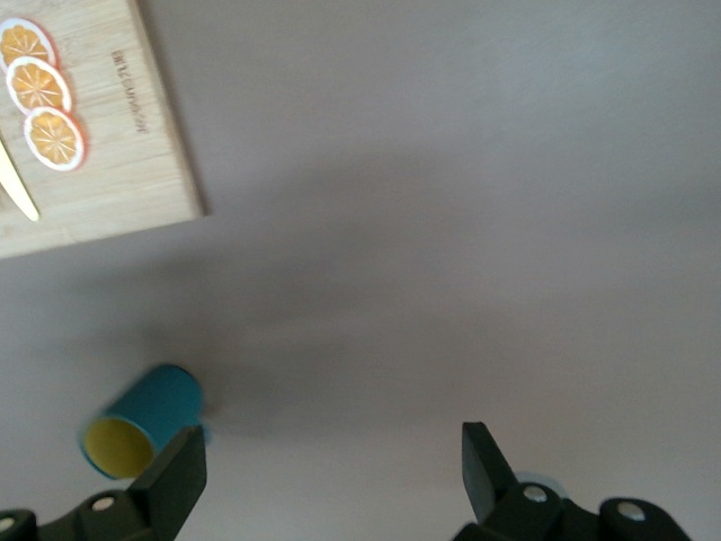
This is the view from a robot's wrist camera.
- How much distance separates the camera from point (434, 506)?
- 507 mm.
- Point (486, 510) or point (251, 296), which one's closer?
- Point (486, 510).
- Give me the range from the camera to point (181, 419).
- 448 mm.
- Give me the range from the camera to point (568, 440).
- 456 mm.
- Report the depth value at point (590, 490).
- 472 mm.
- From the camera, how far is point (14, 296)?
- 480 mm.
